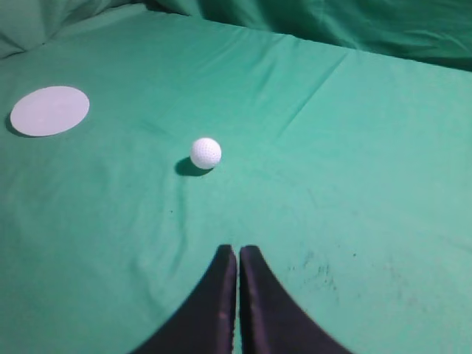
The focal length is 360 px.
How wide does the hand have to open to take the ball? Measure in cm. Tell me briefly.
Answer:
About 3.7 centimetres.
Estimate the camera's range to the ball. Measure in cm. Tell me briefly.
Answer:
Maybe 44.0 centimetres.
